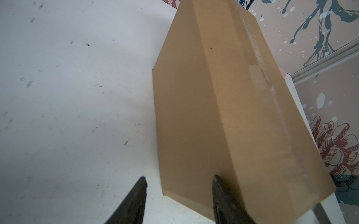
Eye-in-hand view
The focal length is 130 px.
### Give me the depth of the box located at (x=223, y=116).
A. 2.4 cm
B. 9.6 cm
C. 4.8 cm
B. 9.6 cm

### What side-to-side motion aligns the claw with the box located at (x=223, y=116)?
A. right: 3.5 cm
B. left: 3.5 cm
A. right: 3.5 cm

